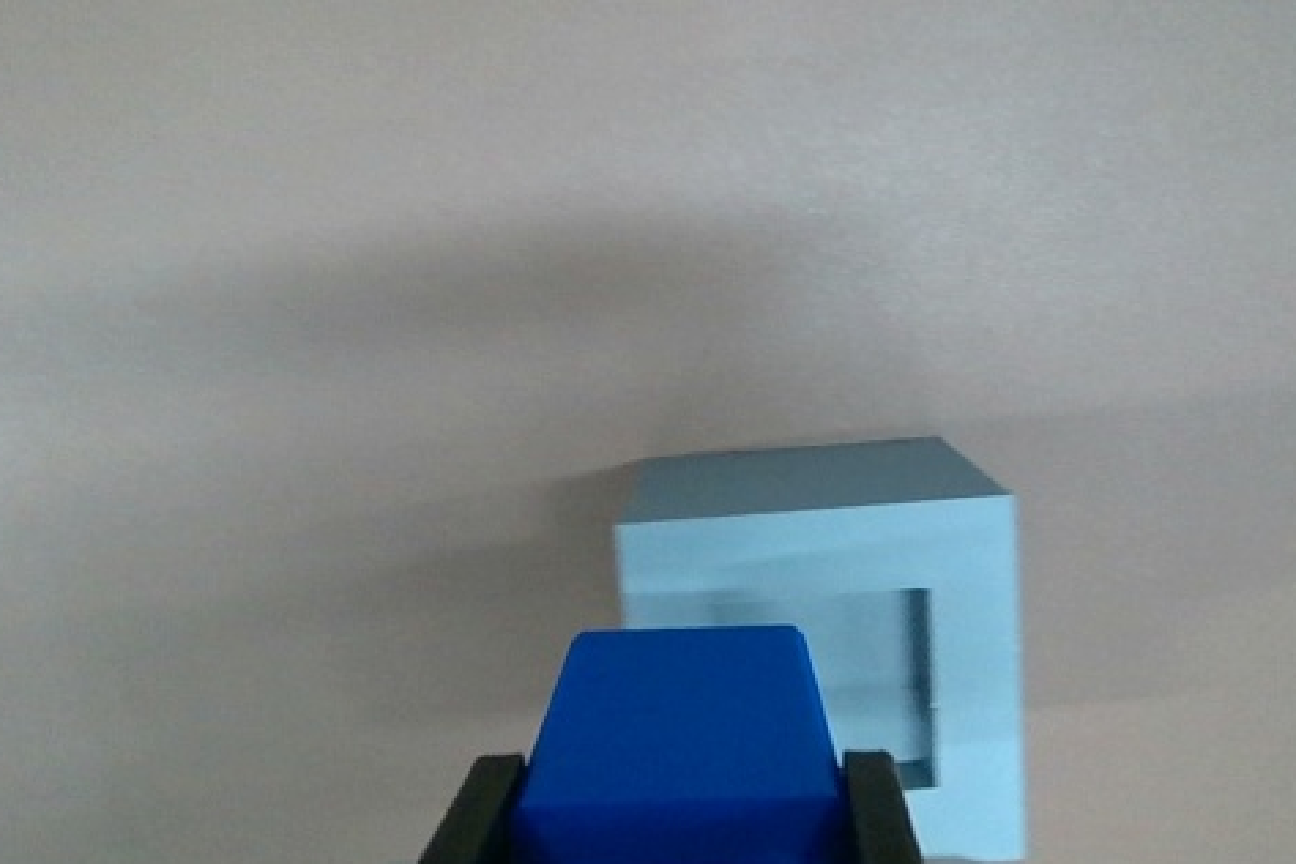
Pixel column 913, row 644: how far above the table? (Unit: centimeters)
7.3
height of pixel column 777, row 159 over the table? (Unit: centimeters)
0.0
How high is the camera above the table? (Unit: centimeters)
31.0
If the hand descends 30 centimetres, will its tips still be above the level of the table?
No.
